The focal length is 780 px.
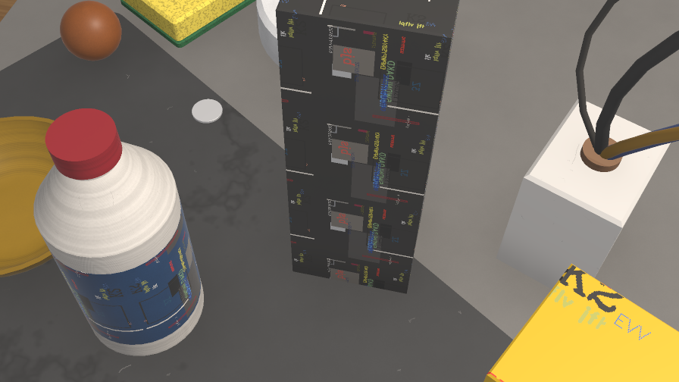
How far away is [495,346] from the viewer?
0.450 meters

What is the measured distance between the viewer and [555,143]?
0.427m

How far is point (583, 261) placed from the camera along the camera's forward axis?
1.427 ft

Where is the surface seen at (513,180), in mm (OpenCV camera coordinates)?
(116, -7, 521)

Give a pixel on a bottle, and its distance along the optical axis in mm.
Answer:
(118, 236), 355 mm

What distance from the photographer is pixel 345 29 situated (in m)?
0.310

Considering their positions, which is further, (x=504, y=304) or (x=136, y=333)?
(x=504, y=304)

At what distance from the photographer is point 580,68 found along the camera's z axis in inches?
15.35

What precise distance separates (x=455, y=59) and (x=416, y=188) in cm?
23.1

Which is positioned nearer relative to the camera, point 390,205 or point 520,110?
point 390,205

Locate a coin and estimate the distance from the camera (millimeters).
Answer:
[207, 111], 550 millimeters

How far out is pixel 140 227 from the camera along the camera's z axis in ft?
1.178

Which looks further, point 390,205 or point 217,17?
point 217,17

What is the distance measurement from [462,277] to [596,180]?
0.105 meters

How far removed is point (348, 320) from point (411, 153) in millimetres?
136

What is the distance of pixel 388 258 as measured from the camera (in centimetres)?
44.1

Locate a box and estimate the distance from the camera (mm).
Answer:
[360, 130], 358 mm

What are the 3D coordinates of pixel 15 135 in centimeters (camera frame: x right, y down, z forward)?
(-21.2, -3.6, 51.1)

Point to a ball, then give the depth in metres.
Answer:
(90, 30), 0.548 metres

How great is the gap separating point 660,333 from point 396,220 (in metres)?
0.158

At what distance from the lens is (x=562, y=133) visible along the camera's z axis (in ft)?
1.415
